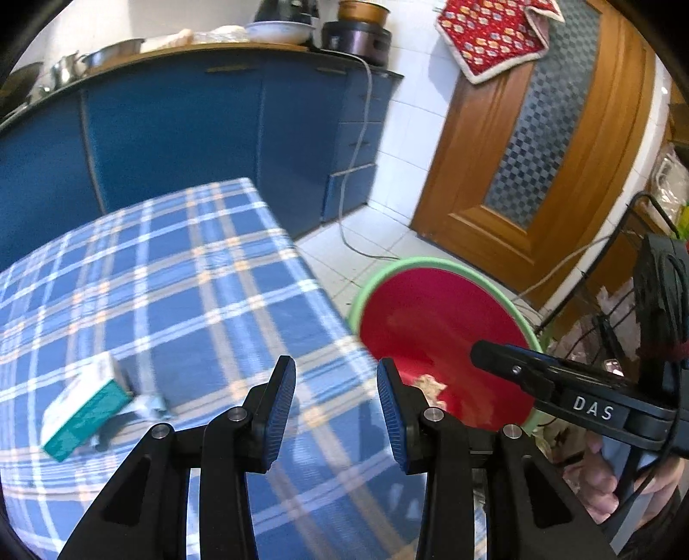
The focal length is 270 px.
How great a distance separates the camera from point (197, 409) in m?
0.146

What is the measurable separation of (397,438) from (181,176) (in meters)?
0.692

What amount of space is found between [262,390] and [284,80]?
0.811 metres

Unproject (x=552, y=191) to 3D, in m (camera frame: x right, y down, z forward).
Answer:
(0.911, -0.442, 0.786)

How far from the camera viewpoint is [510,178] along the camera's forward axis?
2.919 ft

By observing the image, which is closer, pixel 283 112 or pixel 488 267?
pixel 283 112

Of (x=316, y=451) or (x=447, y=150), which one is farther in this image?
(x=447, y=150)

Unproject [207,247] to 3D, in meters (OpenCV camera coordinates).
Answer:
(-0.135, -0.049, 0.248)

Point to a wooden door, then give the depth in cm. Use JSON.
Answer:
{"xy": [538, 151], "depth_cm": 73.5}

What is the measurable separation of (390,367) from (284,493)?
0.329ft

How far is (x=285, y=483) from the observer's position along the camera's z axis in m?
0.125

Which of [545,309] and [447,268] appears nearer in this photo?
[447,268]

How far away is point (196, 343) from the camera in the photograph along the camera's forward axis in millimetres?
178

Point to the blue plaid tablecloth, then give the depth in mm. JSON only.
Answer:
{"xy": [172, 293], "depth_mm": 204}

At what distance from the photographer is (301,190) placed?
955 millimetres

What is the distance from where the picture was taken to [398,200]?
1.351 meters

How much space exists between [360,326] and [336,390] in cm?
9.6

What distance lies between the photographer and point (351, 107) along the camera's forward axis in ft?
2.798

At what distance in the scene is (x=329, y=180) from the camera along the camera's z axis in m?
1.056

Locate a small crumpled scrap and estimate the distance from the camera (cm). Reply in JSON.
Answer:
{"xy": [149, 405], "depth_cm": 12.2}
